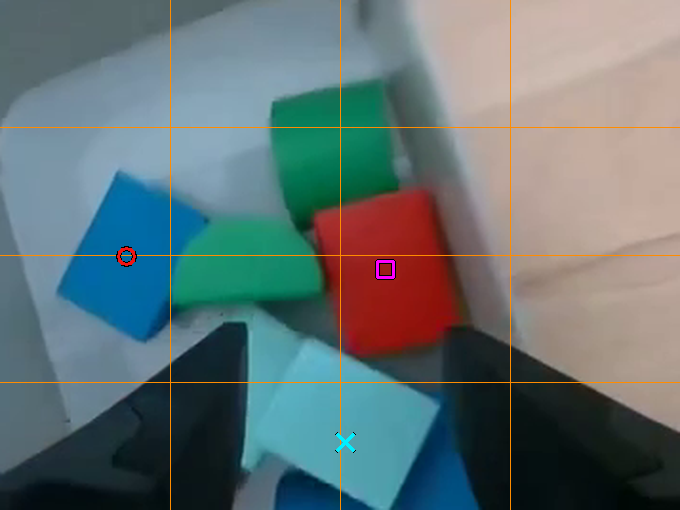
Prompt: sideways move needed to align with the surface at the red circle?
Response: Left 2.1 inches

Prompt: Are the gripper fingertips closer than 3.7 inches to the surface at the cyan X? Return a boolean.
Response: True

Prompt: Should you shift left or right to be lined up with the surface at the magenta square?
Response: Right

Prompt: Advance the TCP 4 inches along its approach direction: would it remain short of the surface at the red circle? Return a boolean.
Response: False

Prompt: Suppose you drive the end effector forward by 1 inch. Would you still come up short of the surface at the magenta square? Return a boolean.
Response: True

